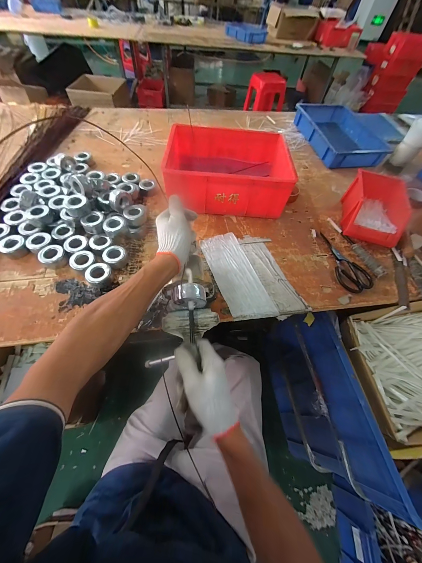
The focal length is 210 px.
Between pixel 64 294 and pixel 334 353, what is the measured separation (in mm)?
765

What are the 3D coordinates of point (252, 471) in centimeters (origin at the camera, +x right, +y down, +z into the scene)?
(5.9, 27.2, 29.9)

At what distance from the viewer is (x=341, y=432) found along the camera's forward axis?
2.065 feet

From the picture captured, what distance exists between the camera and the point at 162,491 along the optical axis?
423mm

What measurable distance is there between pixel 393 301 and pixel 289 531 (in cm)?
58.0

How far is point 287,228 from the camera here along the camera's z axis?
2.351 ft

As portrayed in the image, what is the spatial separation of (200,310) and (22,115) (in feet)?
4.695

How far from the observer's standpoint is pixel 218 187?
64.6 centimetres

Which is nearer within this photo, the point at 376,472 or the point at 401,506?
the point at 401,506

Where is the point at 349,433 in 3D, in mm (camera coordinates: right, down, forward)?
(397, 433, 596)

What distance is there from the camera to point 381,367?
0.597m

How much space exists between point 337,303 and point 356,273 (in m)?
0.128

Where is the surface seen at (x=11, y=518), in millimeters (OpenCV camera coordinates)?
(-170, 203, 178)

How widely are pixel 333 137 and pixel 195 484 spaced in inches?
60.64

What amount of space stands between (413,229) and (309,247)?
0.417 m

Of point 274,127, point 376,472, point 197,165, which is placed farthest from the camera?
point 274,127

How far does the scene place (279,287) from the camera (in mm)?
587

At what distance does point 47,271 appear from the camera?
1.860 ft

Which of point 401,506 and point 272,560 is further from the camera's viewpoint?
point 401,506

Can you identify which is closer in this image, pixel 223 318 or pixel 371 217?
pixel 223 318

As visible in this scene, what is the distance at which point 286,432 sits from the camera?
106.2cm

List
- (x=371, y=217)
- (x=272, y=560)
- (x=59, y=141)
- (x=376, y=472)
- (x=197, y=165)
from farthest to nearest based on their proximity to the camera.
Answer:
1. (x=59, y=141)
2. (x=197, y=165)
3. (x=371, y=217)
4. (x=376, y=472)
5. (x=272, y=560)

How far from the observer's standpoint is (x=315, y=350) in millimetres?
708
